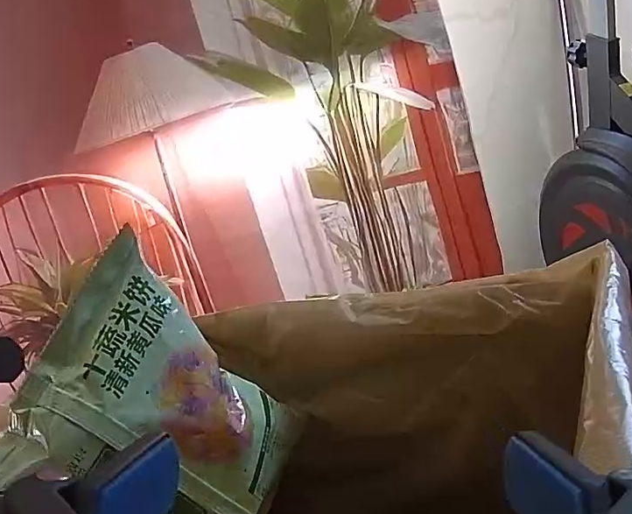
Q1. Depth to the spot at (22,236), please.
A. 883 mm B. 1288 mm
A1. A

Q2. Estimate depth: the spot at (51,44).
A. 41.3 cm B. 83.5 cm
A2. B

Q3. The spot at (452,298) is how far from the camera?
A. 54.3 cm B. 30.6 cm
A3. B

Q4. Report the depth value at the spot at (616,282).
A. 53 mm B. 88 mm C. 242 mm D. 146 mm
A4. C

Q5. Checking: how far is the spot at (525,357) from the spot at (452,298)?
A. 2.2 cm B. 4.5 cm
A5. B

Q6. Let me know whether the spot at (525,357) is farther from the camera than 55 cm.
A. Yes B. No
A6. B

